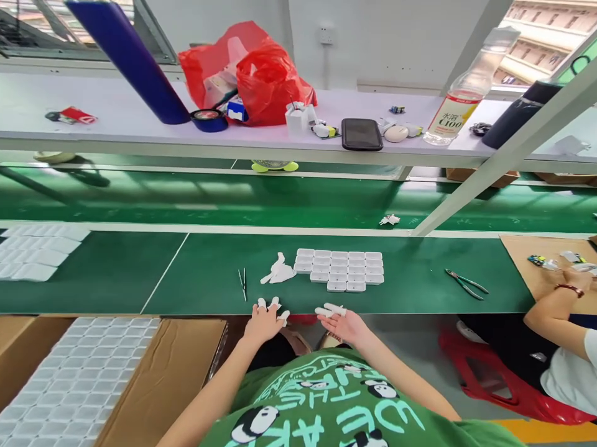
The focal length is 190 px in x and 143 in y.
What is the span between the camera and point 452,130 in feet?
1.084

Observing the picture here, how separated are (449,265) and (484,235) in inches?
10.84

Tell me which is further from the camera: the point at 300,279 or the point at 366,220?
the point at 366,220

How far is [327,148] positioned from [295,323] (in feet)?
3.897

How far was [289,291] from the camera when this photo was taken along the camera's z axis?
642 millimetres

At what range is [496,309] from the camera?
1.683 feet

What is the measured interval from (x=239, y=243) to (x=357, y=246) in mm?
437

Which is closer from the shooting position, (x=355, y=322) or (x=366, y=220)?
(x=355, y=322)

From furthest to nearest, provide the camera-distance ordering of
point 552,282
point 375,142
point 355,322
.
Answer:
point 552,282
point 355,322
point 375,142

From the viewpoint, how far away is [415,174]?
1.023 meters

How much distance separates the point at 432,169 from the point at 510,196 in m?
0.462

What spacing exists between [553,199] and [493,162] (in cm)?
101.1

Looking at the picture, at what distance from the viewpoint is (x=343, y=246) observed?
0.718 metres

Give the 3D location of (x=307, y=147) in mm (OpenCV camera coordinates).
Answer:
(22, -212, 417)

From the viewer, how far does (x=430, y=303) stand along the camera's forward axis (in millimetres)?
554

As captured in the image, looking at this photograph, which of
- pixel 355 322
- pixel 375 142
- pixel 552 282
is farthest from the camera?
pixel 552 282

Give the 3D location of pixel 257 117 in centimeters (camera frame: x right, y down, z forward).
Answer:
(-7.7, -28.5, 42.3)

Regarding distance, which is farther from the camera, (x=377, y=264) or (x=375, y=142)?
(x=377, y=264)

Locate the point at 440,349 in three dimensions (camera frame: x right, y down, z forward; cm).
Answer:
(84.8, 101.1, 99.8)

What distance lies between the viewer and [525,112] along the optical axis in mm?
285

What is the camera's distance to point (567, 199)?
0.768m

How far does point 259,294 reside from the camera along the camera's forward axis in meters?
0.647

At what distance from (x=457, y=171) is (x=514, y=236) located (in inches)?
19.59
